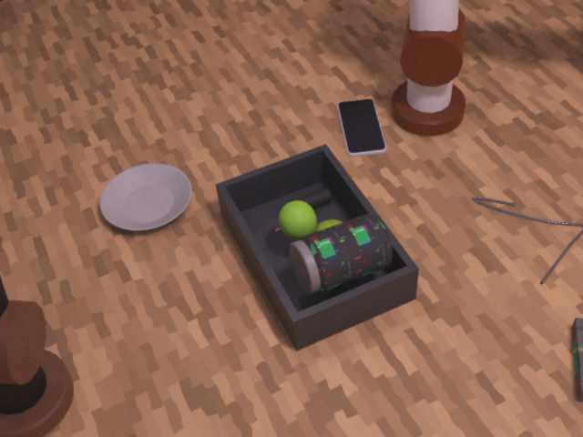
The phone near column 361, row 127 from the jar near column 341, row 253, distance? About 0.41 m, straight-line.
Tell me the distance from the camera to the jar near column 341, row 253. It's roughly 1.06 m from the lens.
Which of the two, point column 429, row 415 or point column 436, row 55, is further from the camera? My answer is point column 436, row 55.
